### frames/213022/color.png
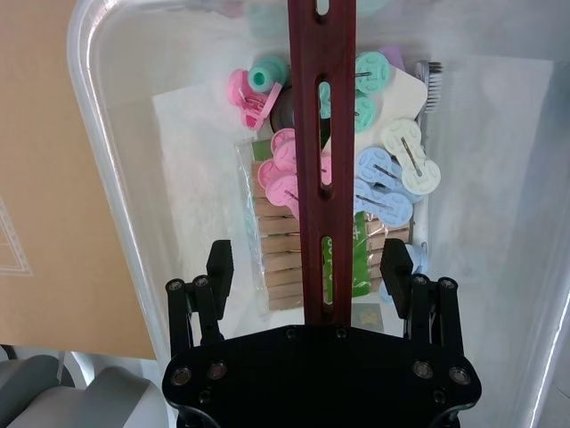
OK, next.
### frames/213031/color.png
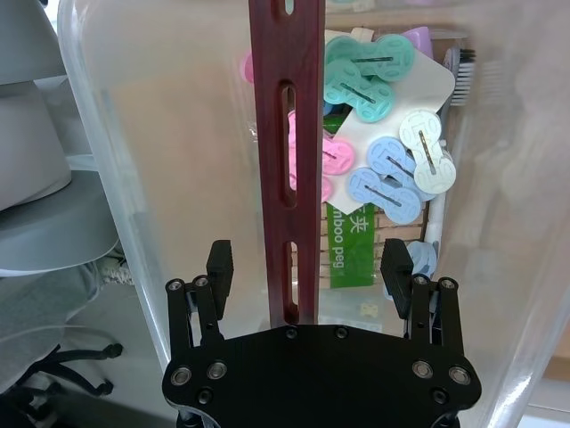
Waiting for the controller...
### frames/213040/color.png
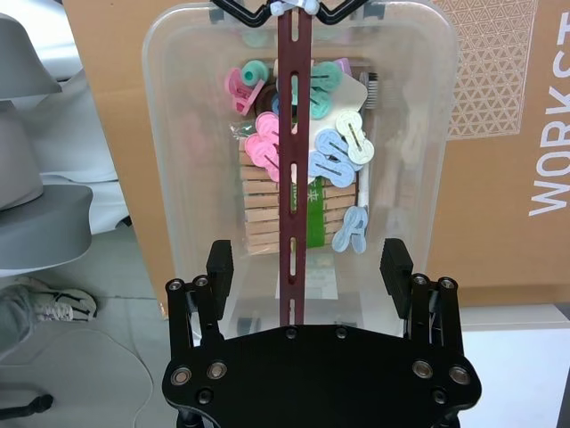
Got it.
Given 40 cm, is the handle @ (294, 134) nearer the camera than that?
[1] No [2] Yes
[2]
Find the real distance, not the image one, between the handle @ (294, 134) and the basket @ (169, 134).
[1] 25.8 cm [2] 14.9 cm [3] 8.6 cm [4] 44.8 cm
[3]
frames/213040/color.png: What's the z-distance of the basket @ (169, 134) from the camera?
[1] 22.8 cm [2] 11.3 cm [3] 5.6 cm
[1]
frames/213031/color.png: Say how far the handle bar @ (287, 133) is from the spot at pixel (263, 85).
1.5 cm
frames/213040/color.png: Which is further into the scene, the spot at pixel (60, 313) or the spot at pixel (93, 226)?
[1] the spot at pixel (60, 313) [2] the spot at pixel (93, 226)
[1]
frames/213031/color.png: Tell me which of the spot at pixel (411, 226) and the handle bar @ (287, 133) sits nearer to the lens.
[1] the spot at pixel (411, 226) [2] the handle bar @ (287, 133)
[2]
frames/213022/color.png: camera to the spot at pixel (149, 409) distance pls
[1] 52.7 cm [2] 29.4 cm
[1]
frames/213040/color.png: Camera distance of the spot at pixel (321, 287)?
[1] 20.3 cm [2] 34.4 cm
[2]
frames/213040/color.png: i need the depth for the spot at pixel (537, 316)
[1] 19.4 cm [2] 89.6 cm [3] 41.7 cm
[3]
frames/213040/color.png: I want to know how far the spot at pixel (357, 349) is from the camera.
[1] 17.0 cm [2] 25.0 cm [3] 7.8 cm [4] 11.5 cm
[4]
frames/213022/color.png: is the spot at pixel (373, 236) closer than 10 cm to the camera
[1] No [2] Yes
[1]
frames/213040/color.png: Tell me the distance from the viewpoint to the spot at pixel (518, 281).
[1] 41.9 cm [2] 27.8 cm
[1]
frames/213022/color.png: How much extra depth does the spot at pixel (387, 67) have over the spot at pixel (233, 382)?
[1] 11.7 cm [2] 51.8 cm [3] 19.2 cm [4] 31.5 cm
[1]
